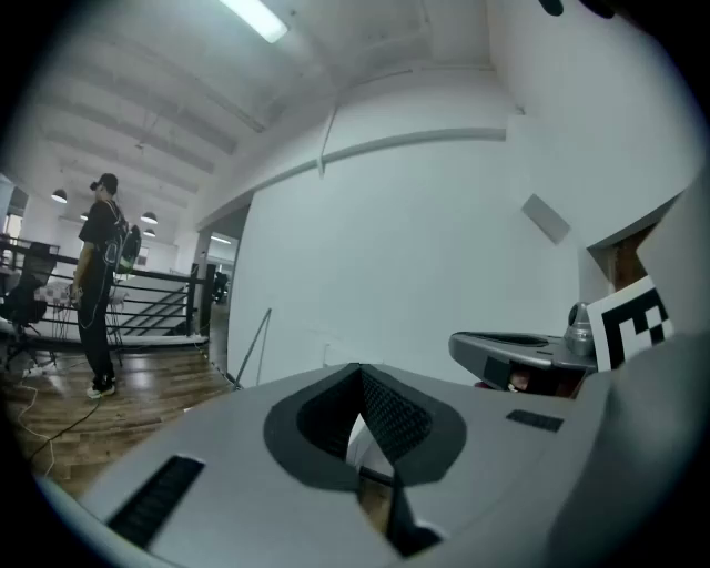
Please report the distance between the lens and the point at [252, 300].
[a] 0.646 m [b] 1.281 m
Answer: b
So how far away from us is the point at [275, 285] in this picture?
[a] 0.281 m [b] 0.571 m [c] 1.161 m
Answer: c
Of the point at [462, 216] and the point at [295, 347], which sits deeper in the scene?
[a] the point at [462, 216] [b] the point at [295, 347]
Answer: b
